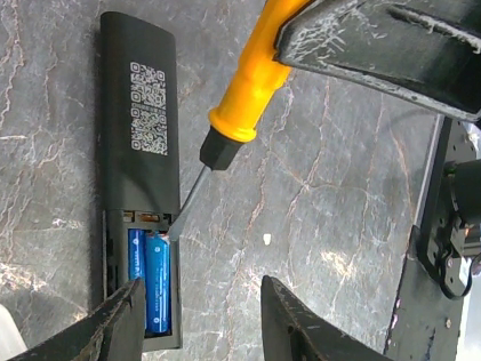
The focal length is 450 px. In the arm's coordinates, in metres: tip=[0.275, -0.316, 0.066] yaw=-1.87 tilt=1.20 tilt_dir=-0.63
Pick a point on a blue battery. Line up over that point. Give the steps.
Blue battery: at (157, 245)
Spot straight below the gripper: (115, 299)
Gap right in the image ≈ 0.013 m
Gap up in the image ≈ 0.024 m
Image right, in the arm's axes = (cos(yaw), sin(yaw)) = (cos(-1.87), sin(-1.87)) = (-0.295, -0.956)
Image up, in the arm's axes = (-sin(yaw), cos(yaw)) = (0.956, -0.295)
Move = gap right × image right + gap up × image up = 0.013 × (-0.295, -0.956) + 0.024 × (0.956, -0.295) = (0.019, -0.020) m
Target = tip + move = (0.275, -0.316) + (0.019, -0.020) = (0.294, -0.336) m
Length of the move = √(0.019² + (-0.020)²) = 0.028 m
Lined up to begin with (within 0.02 m)? 0.028 ≥ 0.02, so no
